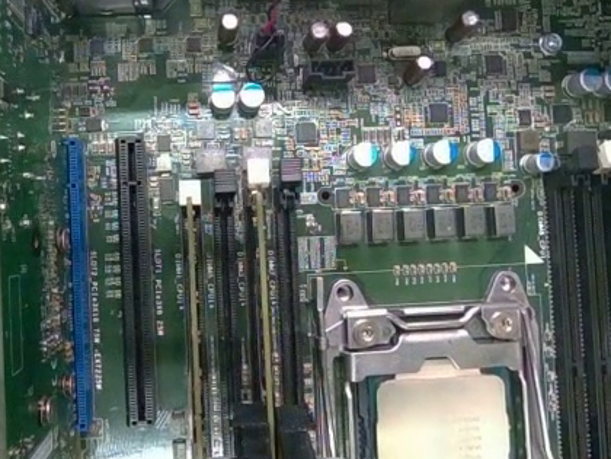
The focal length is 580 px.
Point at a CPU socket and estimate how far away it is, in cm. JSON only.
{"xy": [435, 413], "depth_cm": 18.4}
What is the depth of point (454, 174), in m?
0.195
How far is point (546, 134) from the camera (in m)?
0.198
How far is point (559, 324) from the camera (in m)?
0.194
